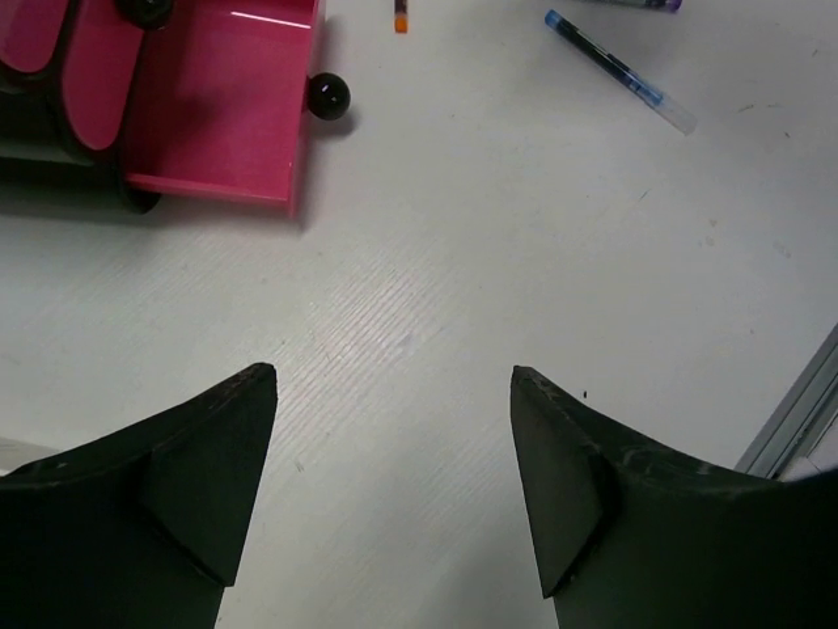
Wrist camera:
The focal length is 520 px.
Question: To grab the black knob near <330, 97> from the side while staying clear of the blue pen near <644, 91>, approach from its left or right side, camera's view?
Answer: left

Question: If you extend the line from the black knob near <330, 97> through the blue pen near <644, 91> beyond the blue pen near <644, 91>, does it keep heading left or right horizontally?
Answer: right

